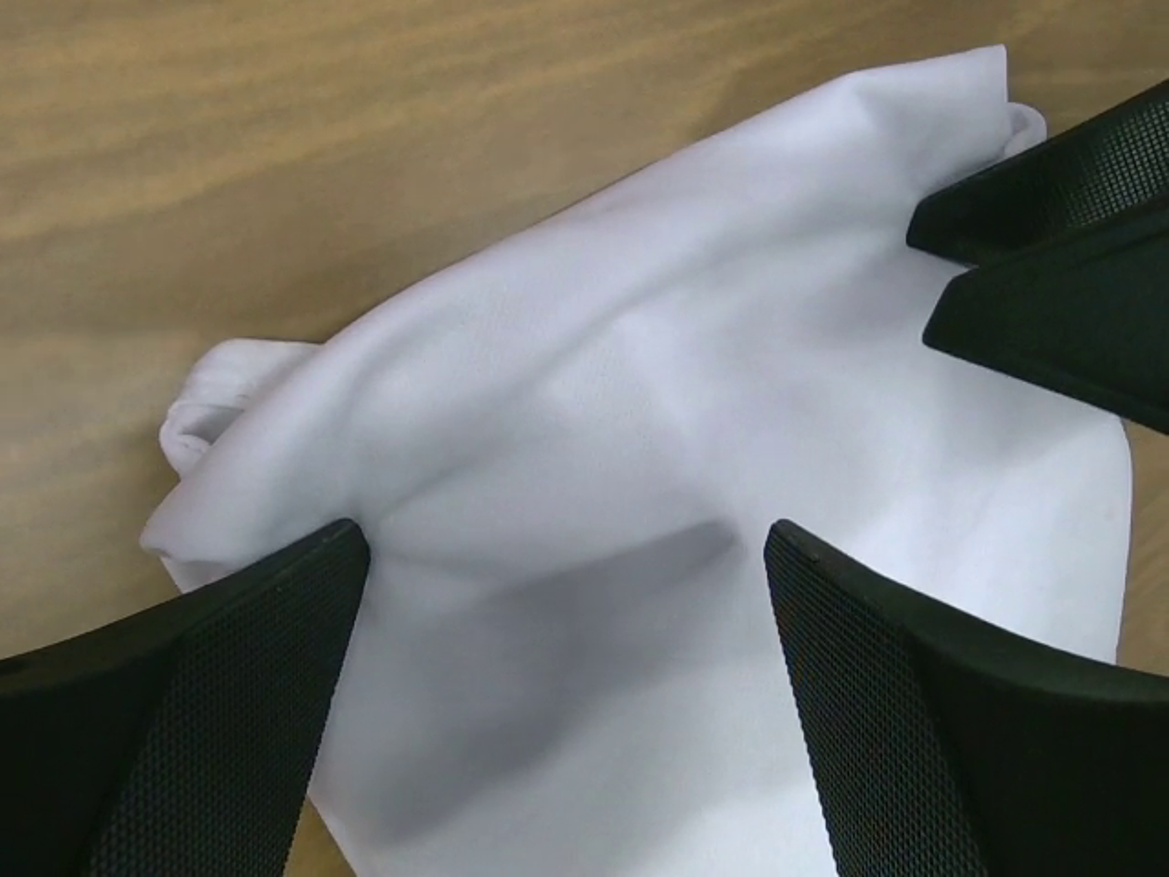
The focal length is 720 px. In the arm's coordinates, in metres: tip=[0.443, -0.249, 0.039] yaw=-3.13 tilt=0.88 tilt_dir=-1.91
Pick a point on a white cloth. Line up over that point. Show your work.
White cloth: at (567, 433)
Going straight down, the gripper lands at: (550, 533)
Offset right in the image ≈ 0.003 m
Offset up in the image ≈ 0.021 m
Image right, in the arm's axes = (cos(yaw), sin(yaw)) = (cos(-3.13), sin(-3.13)) = (-1.000, -0.012)
Image up, in the arm's axes = (-sin(yaw), cos(yaw)) = (0.012, -1.000)
Move = offset right * image right + offset up * image up = 0.003 * (-1.000, -0.012) + 0.021 * (0.012, -1.000) = (-0.003, -0.021) m
New position = tip + move = (0.443, -0.249) + (-0.003, -0.021) = (0.440, -0.270) m
Length of the move = sqrt((-0.003)^2 + (-0.021)^2) = 0.021 m
Lined up before the move (within 0.02 m)? 0.021 >= 0.02, so no
